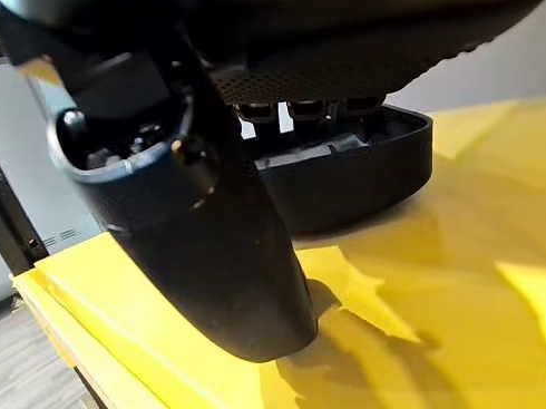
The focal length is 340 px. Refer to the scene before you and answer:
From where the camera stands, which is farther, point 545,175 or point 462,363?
point 545,175

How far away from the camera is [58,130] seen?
0.175ft

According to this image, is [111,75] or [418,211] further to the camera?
[418,211]

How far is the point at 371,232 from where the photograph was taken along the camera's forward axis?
0.17 m

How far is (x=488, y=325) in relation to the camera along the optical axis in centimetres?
9.5

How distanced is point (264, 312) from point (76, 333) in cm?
15.2

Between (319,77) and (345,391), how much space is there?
3.00 inches

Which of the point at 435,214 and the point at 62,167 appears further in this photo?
the point at 435,214

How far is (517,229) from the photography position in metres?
0.14

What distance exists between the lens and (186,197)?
0.175ft

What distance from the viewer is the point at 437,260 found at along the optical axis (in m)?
0.13

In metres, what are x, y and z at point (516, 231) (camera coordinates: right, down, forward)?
(0.101, 0.011, 0.138)

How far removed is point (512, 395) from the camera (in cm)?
7.6

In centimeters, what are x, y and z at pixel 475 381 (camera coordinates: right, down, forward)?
(5.0, 4.4, 8.1)

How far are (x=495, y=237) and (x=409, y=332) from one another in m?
0.07

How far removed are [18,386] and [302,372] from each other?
1.38 meters

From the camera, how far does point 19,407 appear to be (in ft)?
3.16

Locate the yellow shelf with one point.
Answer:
[501,313]
